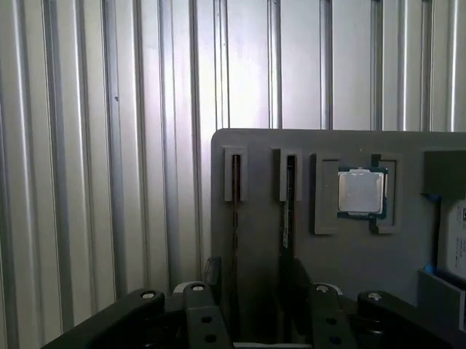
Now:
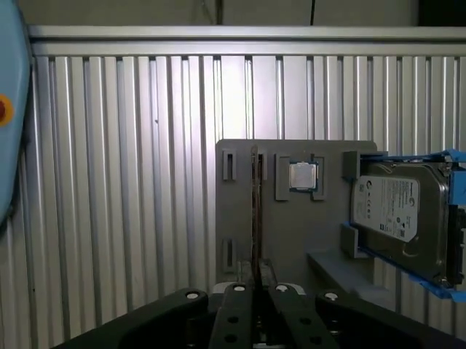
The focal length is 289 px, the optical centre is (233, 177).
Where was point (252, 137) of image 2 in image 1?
[277, 124]
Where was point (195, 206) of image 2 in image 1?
[179, 240]
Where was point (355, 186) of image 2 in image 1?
[451, 211]
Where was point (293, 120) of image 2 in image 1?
[345, 98]
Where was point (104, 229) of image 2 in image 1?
[29, 274]
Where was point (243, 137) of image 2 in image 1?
[261, 124]
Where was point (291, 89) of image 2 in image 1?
[342, 45]
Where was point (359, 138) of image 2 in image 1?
[452, 130]
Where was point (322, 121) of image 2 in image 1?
[393, 100]
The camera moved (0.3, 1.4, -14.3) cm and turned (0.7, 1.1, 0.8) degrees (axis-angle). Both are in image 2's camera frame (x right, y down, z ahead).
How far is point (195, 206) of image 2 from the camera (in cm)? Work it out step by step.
Same point in image 1: (179, 240)
Lens distortion: small
Corrected for the turn = (179, 240) rotated by (-0.7, -1.1, -0.8) degrees = (174, 245)
Parallax in y = 245 − 206 = 39 px
Pixels from centre = 245 − 177 = 68 px
Depth = (focal length × move down − pixels from centre × move ahead) ÷ parallax = (289 × 1.4 − 68 × (-14.3)) ÷ 39 = (404.6 − (-972.4)) ÷ 39 = 1377 ÷ 39 = 35.3 cm
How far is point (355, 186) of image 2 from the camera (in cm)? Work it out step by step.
Same point in image 1: (451, 211)
Lens distortion: small
Corrected for the turn = (451, 211) rotated by (-0.7, -1.1, -0.8) degrees = (443, 211)
Parallax in x = 443 − 355 = 88 px
Pixels from centre = 443 − 233 = 210 px
Depth = (focal length × move right − pixels from centre × move ahead) ÷ parallax = (289 × 0.3 − 210 × (-14.3)) ÷ 88 = (86.7 − (-3003)) ÷ 88 = 3089.7 ÷ 88 = 35.1 cm
